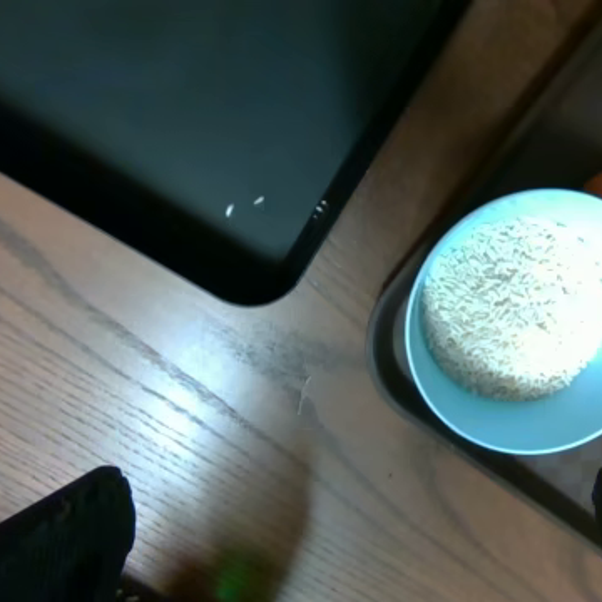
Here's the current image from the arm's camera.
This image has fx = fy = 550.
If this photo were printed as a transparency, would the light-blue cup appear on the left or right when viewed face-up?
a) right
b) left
a

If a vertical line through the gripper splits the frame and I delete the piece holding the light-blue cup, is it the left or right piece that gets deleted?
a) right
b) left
a

